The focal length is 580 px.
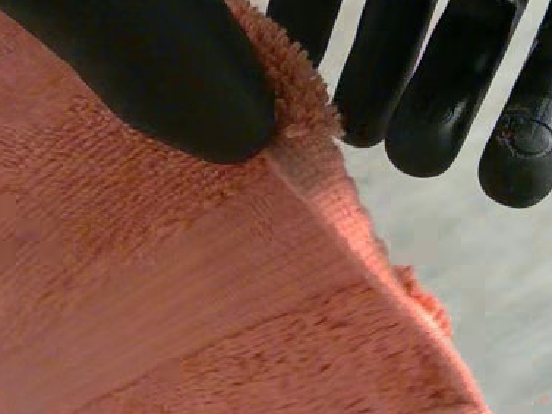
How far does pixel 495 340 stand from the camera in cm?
49.7

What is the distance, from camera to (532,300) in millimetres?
495

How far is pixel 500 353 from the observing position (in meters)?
0.49

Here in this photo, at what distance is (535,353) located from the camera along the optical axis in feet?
1.61

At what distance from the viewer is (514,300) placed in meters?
0.50

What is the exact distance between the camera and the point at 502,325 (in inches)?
19.58
